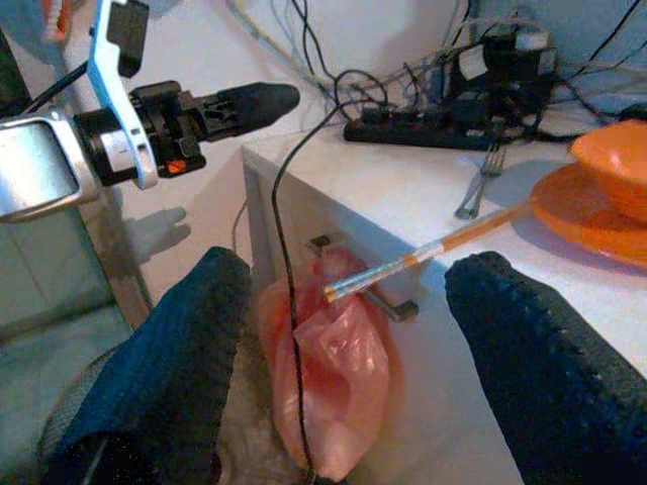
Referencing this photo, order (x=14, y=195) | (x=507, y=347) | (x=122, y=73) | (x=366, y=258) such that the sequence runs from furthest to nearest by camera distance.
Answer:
1. (x=366, y=258)
2. (x=122, y=73)
3. (x=14, y=195)
4. (x=507, y=347)

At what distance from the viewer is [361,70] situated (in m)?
0.777

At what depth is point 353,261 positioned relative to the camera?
1.569ft

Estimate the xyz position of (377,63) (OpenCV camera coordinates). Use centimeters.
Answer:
(11.2, -33.6, 79.1)

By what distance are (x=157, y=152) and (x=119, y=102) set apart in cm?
3.7

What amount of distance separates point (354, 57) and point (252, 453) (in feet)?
2.456

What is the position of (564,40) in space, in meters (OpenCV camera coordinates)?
(0.430, -0.341, 0.707)

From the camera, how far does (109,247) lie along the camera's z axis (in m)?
0.760

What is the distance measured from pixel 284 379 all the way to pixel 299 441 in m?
0.090

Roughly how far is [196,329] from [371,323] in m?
0.403

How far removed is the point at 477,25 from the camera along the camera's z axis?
2.754 feet

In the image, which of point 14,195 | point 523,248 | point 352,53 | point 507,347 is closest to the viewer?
point 507,347

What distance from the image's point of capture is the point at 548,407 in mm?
65

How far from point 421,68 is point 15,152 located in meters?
0.776

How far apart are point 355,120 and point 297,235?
8.82 inches

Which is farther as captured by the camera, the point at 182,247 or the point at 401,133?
the point at 182,247

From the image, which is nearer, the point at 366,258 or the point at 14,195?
the point at 14,195

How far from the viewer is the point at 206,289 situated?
0.272ft

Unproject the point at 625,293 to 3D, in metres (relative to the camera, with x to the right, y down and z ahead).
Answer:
(0.219, 0.042, 0.287)

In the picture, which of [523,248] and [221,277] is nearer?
[221,277]

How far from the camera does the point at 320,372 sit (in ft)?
1.673

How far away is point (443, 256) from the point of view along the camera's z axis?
352 millimetres

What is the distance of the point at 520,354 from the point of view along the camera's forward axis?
73mm
